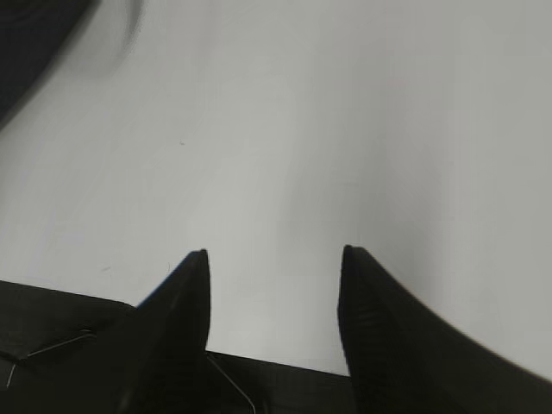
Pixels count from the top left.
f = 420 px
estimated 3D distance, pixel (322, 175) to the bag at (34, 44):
0.28 m.
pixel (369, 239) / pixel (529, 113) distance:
0.18 m.
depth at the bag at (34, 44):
0.37 m.
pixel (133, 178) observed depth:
0.38 m.
